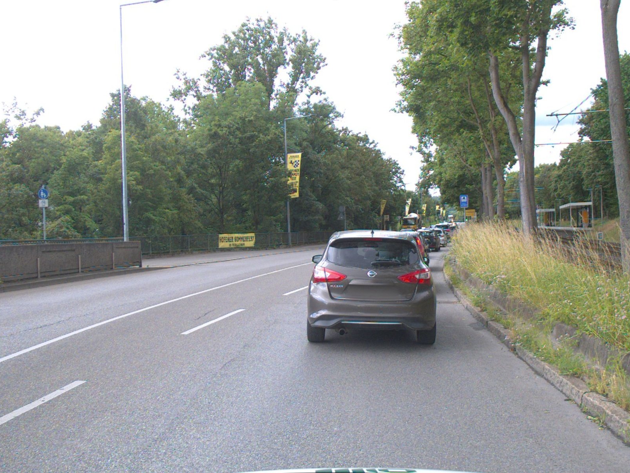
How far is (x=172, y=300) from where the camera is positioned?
45.6ft

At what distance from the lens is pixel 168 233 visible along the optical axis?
3929cm

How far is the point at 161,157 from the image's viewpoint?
4011 centimetres

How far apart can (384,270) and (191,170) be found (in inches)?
1537

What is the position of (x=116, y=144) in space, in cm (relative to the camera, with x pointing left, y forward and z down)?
(1121, 3623, -496)

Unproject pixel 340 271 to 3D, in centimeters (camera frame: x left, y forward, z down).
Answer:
(-33, 827, 44)

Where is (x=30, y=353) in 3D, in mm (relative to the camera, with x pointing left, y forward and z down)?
(3492, 7905, 1369)

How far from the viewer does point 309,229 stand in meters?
65.0

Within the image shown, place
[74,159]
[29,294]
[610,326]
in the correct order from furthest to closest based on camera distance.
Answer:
1. [74,159]
2. [29,294]
3. [610,326]

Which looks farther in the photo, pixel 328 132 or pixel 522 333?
pixel 328 132

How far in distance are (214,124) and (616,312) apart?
173 feet

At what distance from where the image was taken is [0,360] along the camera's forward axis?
755 cm

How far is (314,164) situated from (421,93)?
116ft

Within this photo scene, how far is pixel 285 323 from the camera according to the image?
1069cm

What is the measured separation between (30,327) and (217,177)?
3900 centimetres

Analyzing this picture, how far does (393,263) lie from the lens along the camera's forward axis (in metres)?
8.26

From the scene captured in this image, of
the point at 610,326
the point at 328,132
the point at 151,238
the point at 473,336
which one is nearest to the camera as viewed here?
the point at 610,326

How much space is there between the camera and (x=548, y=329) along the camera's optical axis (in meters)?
8.35

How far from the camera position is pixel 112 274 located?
68.1ft

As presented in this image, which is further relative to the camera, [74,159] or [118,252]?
[74,159]

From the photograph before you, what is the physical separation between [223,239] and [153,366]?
37489 millimetres

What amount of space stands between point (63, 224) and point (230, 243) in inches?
620

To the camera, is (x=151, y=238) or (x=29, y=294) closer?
(x=29, y=294)
